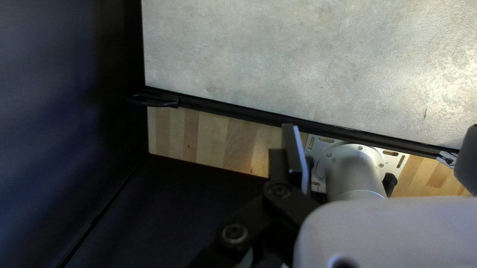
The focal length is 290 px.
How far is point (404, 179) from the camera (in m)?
0.563
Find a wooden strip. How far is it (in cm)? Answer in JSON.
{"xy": [212, 123], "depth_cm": 55.9}
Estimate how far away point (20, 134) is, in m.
0.465
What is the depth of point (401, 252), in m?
0.067
